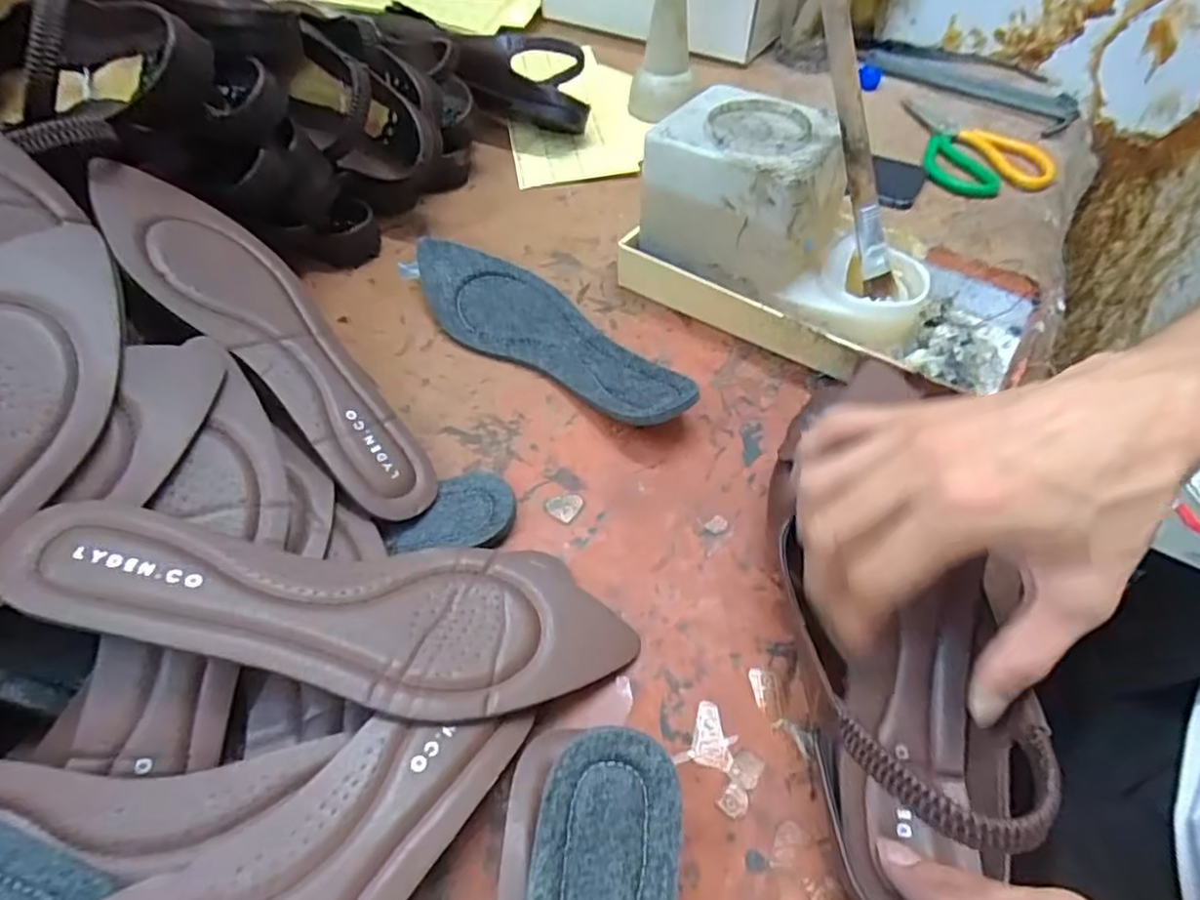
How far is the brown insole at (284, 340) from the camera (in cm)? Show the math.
Edge pixels: (93, 160), (433, 500)
True size ≈ 26.8 cm
Size in the image = √((433 − 93)² + (500 − 160)²) = 481 px
Focal length ≈ 640 px
Depth = focal length × true size ÷ size in the image = 640 × 26.8 ÷ 481 = 35.7 cm
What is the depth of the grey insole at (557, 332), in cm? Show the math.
Edge pixels: (416, 266), (696, 401)
True size ≈ 21.3 cm
Size in the image = √((696 − 416)² + (401 − 266)²) = 311 px
Depth = focal length × true size ÷ size in the image = 640 × 21.3 ÷ 311 = 43.8 cm
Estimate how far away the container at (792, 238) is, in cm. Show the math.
Edge pixels: (644, 150), (930, 276)
True size ≈ 21.6 cm
Size in the image = √((930 − 644)² + (276 − 150)²) = 313 px
Depth = focal length × true size ÷ size in the image = 640 × 21.6 ÷ 313 = 44.2 cm
